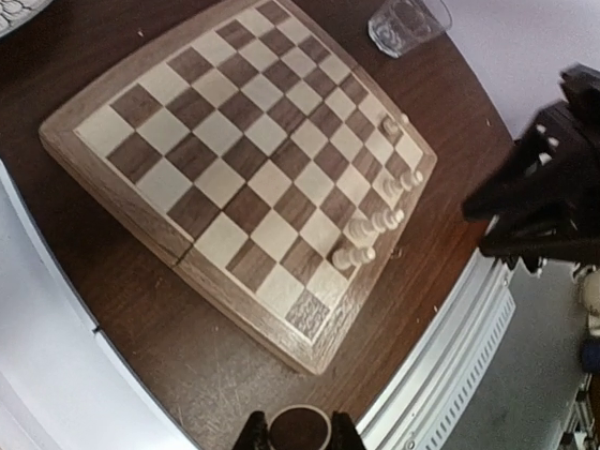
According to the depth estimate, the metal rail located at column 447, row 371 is 14.6 in from the camera.
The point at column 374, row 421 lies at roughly 12.3 in from the camera.
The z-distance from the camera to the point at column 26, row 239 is 7.9 in.
